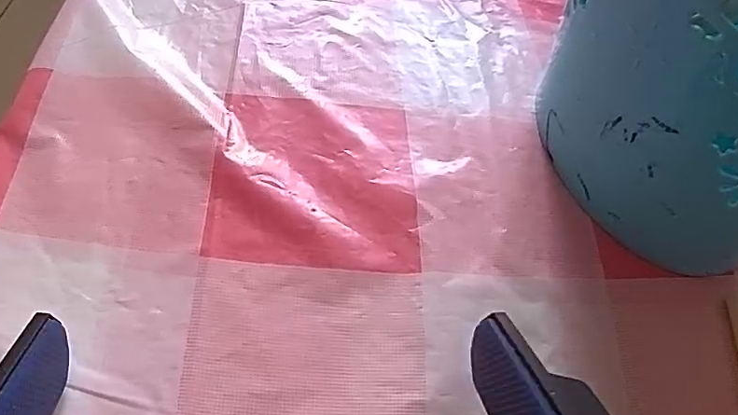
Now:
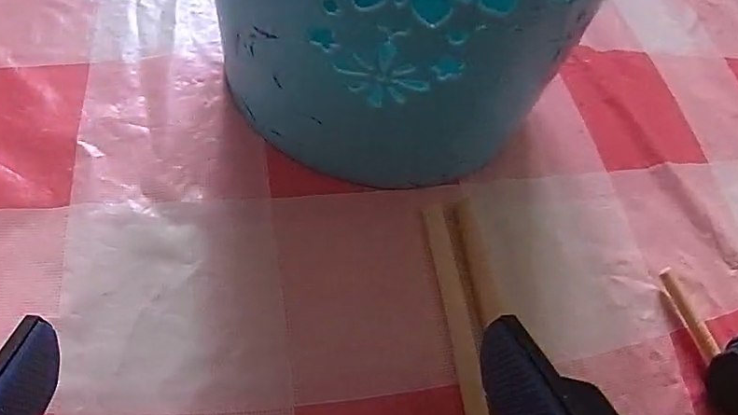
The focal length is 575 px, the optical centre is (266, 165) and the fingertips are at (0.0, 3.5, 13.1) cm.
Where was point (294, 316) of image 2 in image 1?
[636, 397]
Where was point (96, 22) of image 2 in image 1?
[397, 64]
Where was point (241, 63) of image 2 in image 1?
[599, 144]
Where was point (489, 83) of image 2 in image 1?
out of view
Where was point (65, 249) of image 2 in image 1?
[424, 322]
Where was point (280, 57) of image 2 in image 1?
[667, 150]
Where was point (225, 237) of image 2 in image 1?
[574, 318]
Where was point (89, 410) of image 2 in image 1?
out of view
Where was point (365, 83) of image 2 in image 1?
[736, 186]
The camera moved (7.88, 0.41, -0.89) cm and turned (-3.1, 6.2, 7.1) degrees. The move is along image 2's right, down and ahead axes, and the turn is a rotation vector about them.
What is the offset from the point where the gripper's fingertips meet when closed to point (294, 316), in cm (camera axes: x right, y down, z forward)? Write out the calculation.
In image 1: (636, 397)
Lens distortion: too large to triangulate
Depth by eye ≈ 13.5 cm
Right of the camera = (x − centre x) × depth / focal length = (294 − 266) × 13.5 / 575 = 0.7 cm
Down from the camera = (y − centre y) × depth / focal length = (316 − 165) × 13.5 / 575 = 3.5 cm
From the fingertips = (right, down, depth) − fingertips = (0.7, 3.5, 13.5) − (0.0, 3.5, 13.1) = (0.7, 0.0, 0.4) cm
Between the fingers? yes
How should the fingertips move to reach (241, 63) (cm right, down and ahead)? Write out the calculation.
In image 1: (599, 144)
Lens distortion: too large to triangulate
Depth by eye ≈ 15.0 cm
Right of the camera = (x − centre x) × depth / focal length = (241 − 266) × 15.0 / 575 = -0.7 cm
Down from the camera = (y − centre y) × depth / focal length = (63 − 165) × 15.0 / 575 = -2.7 cm
From the fingertips = (right, down, depth) − fingertips = (-0.7, -2.7, 15.0) − (0.0, 3.5, 13.1) = (-0.7, -6.2, 1.9) cm
Between the fingers? no
